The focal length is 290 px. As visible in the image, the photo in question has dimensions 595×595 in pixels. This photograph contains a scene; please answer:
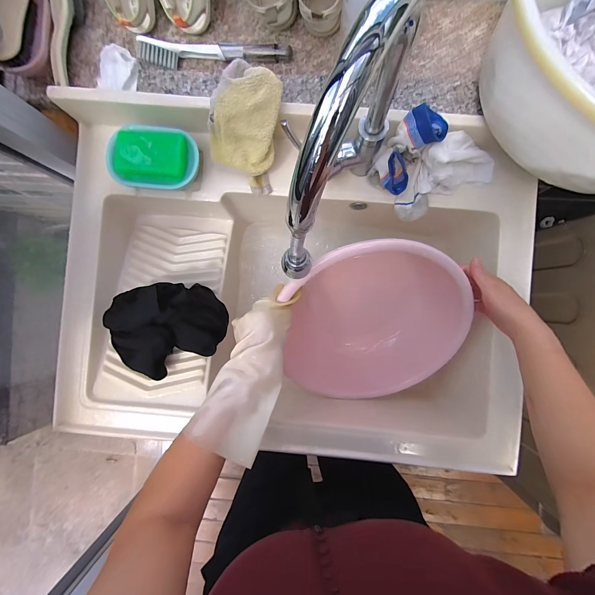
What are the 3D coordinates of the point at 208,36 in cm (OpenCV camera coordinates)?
(-14.9, -43.9, 49.6)

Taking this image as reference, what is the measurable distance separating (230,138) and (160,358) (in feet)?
1.183

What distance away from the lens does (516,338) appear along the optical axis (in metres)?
0.418

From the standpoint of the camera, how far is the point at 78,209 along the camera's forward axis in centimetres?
51.2

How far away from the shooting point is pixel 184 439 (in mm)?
355

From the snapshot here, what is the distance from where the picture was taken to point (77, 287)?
499mm

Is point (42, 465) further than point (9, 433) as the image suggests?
Yes

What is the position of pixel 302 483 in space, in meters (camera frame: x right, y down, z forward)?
(0.009, 0.315, 0.500)

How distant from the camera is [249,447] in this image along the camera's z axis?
1.212 ft

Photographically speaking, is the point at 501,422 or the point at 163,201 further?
the point at 163,201

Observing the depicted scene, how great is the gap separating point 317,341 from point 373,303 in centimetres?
13.2

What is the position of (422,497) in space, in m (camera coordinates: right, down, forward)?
(0.526, 0.840, 1.241)

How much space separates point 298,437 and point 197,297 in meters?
0.307

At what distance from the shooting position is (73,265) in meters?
0.495

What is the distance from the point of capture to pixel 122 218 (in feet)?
1.834

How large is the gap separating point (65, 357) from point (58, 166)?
0.363 meters

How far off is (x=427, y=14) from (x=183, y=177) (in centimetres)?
48.2

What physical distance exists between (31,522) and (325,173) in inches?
104.01

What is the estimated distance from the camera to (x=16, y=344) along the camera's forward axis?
50.24 inches

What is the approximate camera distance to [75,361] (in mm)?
498

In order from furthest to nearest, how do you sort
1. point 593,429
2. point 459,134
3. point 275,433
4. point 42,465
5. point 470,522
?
1. point 42,465
2. point 470,522
3. point 275,433
4. point 459,134
5. point 593,429

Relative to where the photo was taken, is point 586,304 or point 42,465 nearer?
point 586,304

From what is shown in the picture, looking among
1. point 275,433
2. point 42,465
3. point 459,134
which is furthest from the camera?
point 42,465
